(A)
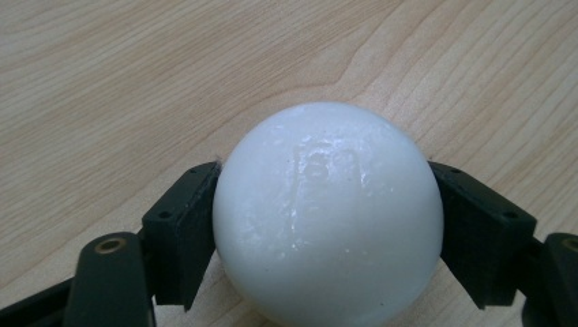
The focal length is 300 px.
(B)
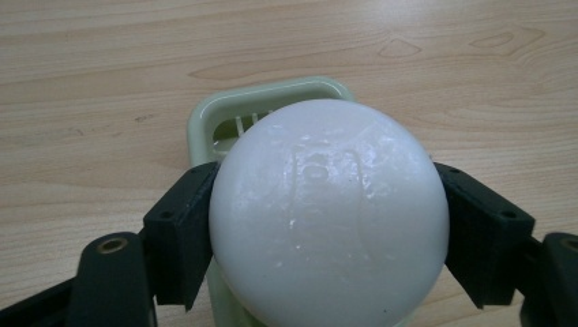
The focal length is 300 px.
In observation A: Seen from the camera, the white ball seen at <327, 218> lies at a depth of 0.068 m.
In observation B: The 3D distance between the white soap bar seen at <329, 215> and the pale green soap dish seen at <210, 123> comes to 0.097 m.
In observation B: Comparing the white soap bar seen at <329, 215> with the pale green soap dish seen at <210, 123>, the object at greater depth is the pale green soap dish.
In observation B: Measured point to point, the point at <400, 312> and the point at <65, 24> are 0.248 m apart.
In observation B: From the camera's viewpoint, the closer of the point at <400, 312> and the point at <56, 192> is the point at <400, 312>.
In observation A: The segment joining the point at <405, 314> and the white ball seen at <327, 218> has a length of 0.061 m.
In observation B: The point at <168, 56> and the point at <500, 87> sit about 0.221 m from each other.
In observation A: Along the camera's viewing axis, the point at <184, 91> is 0.126 m out.
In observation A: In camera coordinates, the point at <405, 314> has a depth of 0.102 m.
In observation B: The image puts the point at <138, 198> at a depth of 0.159 m.
